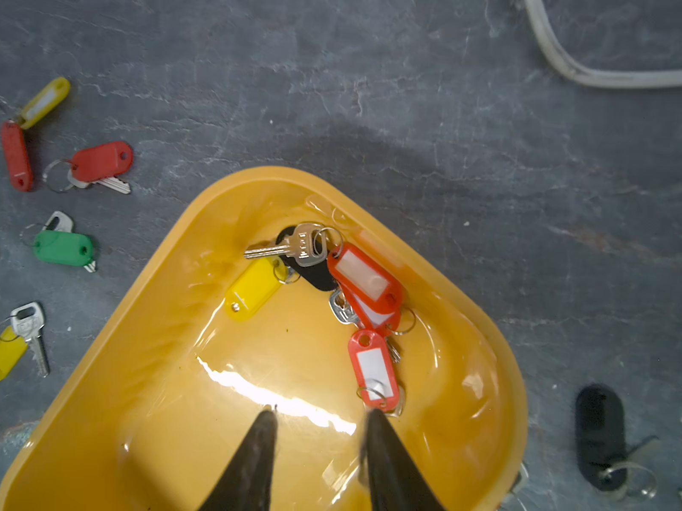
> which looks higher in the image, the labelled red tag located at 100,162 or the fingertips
The labelled red tag located at 100,162.
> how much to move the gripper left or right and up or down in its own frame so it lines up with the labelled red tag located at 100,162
Left by 16.1 centimetres, up by 5.1 centimetres.
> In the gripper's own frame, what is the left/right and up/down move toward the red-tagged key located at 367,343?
Right by 2.6 centimetres, down by 3.0 centimetres.
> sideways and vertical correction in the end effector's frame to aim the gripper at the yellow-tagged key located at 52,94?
Left by 20.1 centimetres, up by 9.2 centimetres.
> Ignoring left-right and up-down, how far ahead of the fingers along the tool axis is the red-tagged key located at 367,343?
Roughly 6.6 centimetres.
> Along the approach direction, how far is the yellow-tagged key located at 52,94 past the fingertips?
Roughly 17.5 centimetres.
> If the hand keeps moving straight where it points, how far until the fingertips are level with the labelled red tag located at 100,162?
Roughly 14.9 centimetres.
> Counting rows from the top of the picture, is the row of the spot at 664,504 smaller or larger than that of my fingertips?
Larger.
